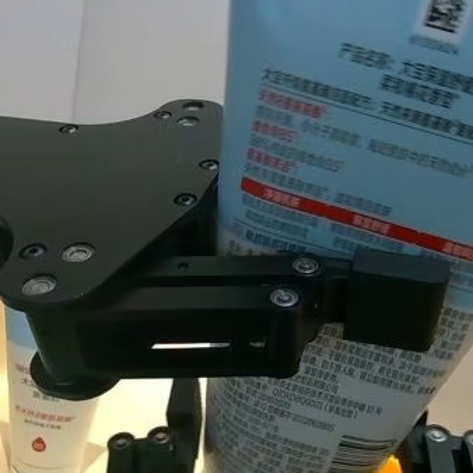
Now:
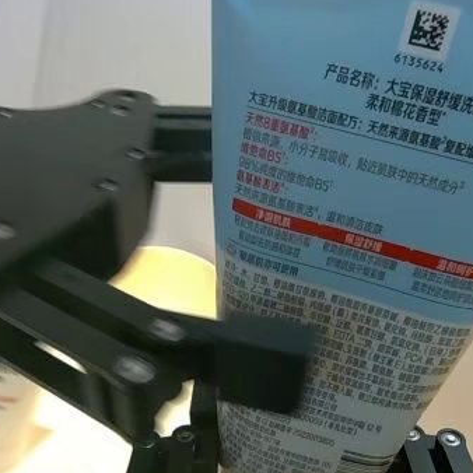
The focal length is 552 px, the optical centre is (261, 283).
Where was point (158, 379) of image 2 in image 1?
moved
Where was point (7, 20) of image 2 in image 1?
[47, 44]
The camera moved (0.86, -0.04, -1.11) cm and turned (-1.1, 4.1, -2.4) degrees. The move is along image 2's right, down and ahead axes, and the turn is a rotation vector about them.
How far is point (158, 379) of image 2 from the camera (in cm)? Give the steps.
In image 1: it moved, so can't triangulate
Depth by eye ≈ 11.1 cm
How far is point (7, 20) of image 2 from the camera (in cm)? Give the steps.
In image 1: (47, 44)
Lens distortion: small
Corrected for the turn = (47, 44) rotated by (1.1, -4.1, 2.4) degrees = (9, 14)
Shift in y = 14 - 20 = -6 px, too small to triangulate
Depth by eye ≈ 66.0 cm
